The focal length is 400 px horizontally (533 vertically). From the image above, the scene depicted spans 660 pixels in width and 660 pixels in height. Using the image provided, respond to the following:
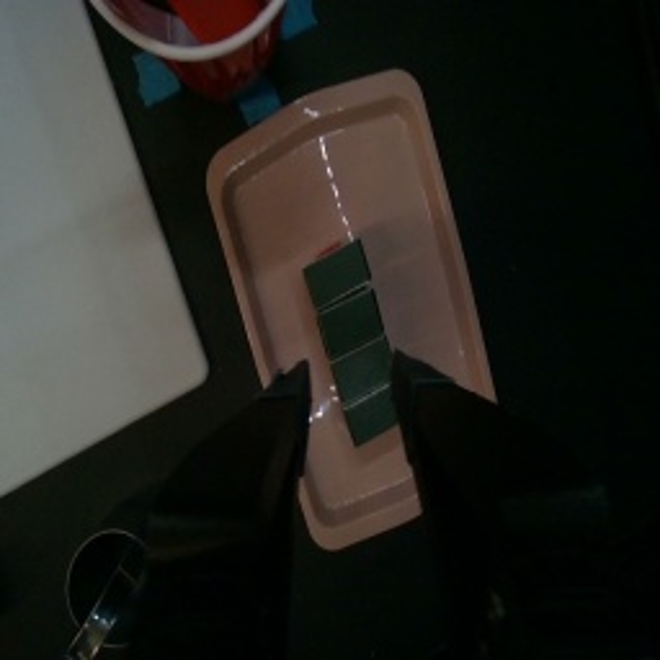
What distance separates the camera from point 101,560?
24.9cm

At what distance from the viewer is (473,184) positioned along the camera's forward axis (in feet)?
0.943

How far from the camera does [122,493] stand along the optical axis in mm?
268

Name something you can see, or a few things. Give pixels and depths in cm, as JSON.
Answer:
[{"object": "dark green block sushi roll", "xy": [344, 308], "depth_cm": 24.3}, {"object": "flat pink tray", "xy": [271, 194], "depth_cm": 26.9}]

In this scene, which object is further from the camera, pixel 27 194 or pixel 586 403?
pixel 586 403

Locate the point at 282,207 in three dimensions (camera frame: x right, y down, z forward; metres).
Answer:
(-0.034, -0.062, 0.271)

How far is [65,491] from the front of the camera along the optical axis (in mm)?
263

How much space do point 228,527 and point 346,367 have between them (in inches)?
6.97

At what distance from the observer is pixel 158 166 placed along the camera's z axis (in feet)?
0.850

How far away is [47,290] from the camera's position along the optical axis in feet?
0.828

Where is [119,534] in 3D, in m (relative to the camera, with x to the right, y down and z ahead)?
(-0.130, 0.094, 0.245)

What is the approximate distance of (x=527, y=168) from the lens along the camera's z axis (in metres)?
0.292

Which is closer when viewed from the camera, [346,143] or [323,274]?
[323,274]

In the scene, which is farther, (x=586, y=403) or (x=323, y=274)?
(x=586, y=403)

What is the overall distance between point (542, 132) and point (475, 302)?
0.344 ft

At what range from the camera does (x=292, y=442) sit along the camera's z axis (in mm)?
107

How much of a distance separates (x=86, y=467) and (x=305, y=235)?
0.185 m

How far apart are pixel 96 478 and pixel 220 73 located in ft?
0.683
